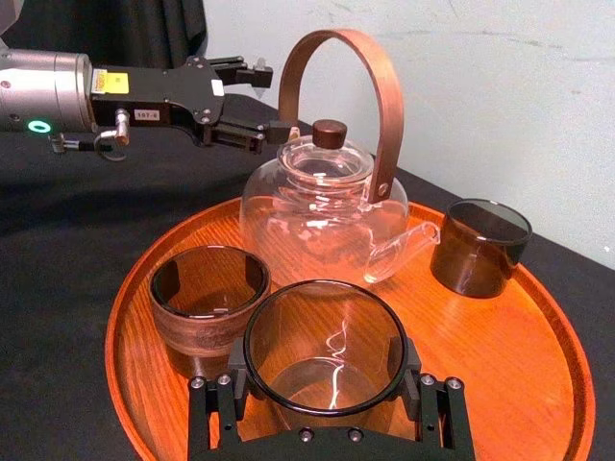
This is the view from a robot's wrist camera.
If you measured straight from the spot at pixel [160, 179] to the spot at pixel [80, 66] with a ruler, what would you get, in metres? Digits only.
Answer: 0.201
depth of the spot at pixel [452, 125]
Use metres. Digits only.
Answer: 0.475
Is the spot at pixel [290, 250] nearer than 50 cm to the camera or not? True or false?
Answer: True
